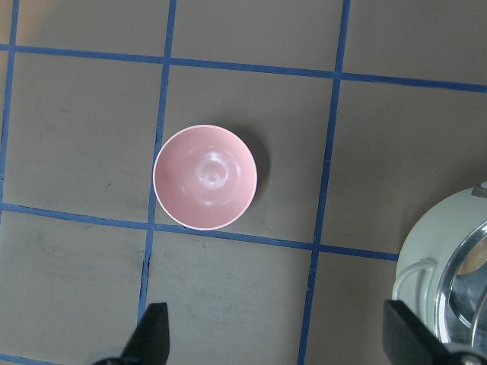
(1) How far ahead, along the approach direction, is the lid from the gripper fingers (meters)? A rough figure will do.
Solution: About 0.26 meters.
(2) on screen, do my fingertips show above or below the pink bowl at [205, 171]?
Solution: The fingertips appear below the pink bowl at [205, 171] in the photo.
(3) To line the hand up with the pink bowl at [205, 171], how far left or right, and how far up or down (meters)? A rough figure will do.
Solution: 0.07 meters left and 0.04 meters up.
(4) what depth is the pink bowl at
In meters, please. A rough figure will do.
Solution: Its depth is about 0.49 meters.
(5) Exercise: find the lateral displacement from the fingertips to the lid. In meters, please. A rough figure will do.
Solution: Should be 0.26 meters right.
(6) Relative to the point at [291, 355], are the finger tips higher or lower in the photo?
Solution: In the photo, the finger tips appear higher than the point at [291, 355].
